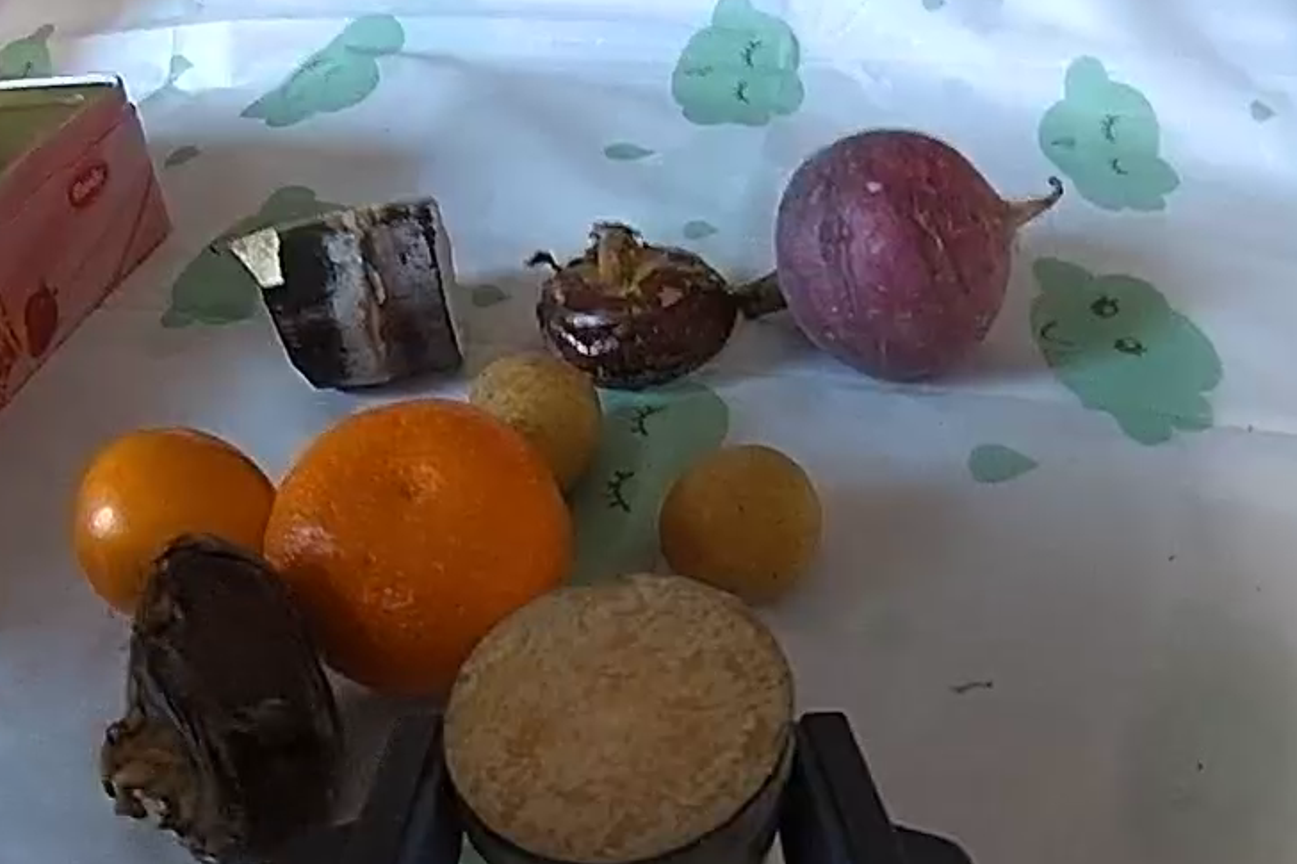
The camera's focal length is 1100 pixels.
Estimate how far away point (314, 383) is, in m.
0.223
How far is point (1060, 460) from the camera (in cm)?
20.2
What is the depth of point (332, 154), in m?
0.322
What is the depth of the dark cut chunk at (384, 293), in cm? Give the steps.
Actual size ~ 3.7 cm
Edges: (273, 324), (450, 276)
Apparent size = sqrt((450 - 273)**2 + (324 - 276)**2) = 183 px
Depth = focal length * actual size / apparent size = 1100 * 3.7 / 183 = 22.2 cm
